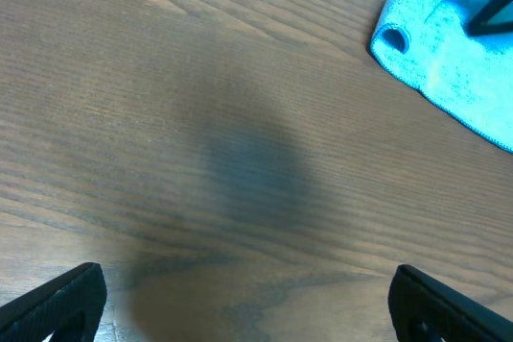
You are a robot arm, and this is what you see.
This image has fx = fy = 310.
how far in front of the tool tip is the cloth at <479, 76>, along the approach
9.7 inches
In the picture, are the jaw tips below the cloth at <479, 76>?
Yes
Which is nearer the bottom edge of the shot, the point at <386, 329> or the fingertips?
The point at <386, 329>
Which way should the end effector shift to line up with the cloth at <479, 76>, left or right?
Right
